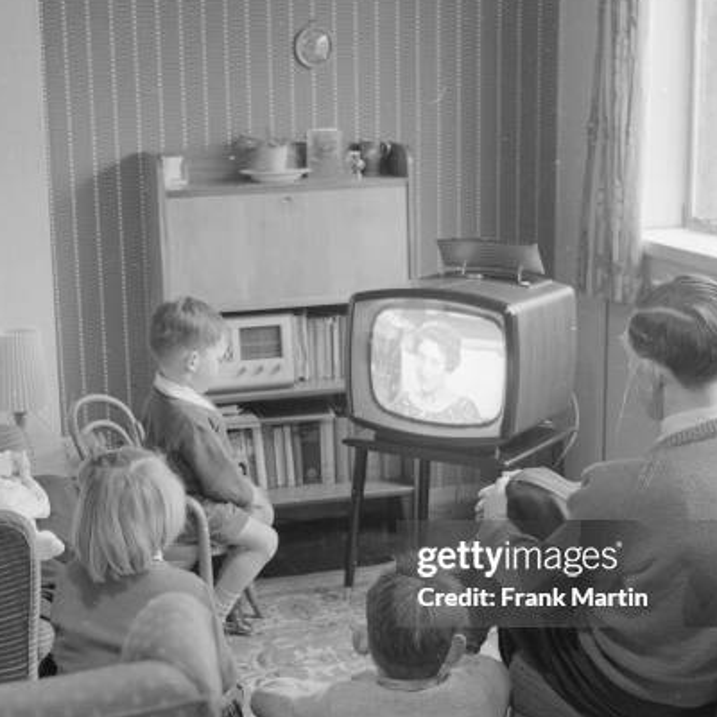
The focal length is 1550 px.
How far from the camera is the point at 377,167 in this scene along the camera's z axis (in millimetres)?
5244

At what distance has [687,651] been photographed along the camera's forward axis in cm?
282

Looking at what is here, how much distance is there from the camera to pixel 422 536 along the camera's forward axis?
15.3 feet

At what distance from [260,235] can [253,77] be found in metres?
0.61

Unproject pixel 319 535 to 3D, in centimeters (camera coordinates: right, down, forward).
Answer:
(-13, 61, 530)

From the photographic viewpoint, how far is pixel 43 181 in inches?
191

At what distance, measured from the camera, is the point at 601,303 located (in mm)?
5304

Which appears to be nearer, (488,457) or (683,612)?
(683,612)

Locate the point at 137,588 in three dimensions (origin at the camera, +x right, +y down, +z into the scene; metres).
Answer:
(-0.41, 0.42, 2.83)

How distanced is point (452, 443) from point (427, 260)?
1.40m

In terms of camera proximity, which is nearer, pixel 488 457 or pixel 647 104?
pixel 488 457

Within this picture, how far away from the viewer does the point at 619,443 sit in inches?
208

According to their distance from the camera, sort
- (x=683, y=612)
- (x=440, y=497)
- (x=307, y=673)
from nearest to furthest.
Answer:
(x=683, y=612), (x=307, y=673), (x=440, y=497)

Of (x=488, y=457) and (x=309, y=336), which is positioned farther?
(x=309, y=336)

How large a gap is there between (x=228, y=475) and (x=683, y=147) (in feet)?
6.75

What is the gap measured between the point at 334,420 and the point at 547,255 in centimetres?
107

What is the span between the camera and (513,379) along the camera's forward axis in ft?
13.4

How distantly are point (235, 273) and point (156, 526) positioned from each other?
2.11 metres

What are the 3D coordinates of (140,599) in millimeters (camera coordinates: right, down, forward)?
(-400, 443, 2817)

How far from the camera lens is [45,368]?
4.78 m

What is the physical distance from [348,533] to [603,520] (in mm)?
2021

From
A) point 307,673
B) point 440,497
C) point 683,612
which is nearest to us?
point 683,612

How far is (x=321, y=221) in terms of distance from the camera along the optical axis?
16.3ft
